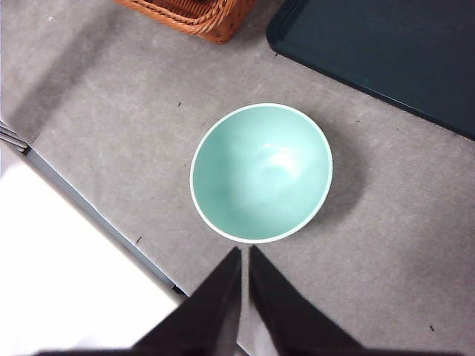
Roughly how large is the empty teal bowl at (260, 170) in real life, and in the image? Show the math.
Actual span ≈ 12.3 cm
Edges: (190, 173), (331, 173)
Apparent span = 331 − 190 = 141 px
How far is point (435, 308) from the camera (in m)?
0.254
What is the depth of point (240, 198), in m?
0.324
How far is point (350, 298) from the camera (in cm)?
27.4
